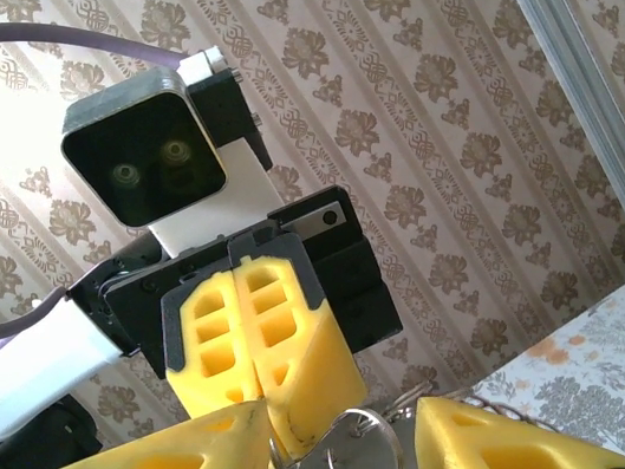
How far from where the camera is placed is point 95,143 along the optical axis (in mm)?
146

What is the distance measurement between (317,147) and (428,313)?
12.80 inches

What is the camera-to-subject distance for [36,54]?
65.0cm

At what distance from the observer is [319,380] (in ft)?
0.399

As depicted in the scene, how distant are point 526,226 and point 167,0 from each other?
0.630 meters

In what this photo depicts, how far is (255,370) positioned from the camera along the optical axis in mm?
125

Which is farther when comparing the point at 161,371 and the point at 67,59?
the point at 67,59

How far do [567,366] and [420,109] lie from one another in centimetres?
42.7

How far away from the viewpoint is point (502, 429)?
0.072 meters

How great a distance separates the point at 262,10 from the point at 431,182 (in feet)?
1.147

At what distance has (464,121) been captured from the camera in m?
0.692

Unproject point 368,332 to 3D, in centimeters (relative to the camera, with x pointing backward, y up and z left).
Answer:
(-19.3, -4.1, -2.4)

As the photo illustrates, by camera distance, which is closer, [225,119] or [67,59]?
[225,119]

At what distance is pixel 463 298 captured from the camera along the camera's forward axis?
750 mm

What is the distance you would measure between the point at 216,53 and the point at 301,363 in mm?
125

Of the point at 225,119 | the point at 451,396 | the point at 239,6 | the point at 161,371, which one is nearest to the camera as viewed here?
the point at 225,119

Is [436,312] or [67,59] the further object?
[436,312]

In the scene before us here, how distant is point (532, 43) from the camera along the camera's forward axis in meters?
0.671

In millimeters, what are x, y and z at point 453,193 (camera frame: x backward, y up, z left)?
(-714, 65, -221)

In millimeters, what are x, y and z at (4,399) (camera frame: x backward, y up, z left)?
(-347, -122, 227)

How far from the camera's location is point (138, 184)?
15.9 cm

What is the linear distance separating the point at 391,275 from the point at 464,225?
5.59 inches

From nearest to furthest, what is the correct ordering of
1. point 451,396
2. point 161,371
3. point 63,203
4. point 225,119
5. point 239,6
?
point 225,119
point 161,371
point 239,6
point 63,203
point 451,396
